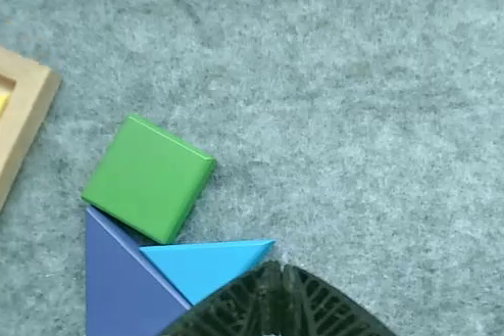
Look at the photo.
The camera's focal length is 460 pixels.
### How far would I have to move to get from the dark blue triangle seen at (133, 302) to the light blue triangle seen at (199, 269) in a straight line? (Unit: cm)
2.5 cm

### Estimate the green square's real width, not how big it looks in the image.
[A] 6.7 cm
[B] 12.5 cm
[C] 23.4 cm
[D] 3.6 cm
D

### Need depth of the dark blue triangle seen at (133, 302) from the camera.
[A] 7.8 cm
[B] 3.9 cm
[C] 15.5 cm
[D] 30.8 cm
C

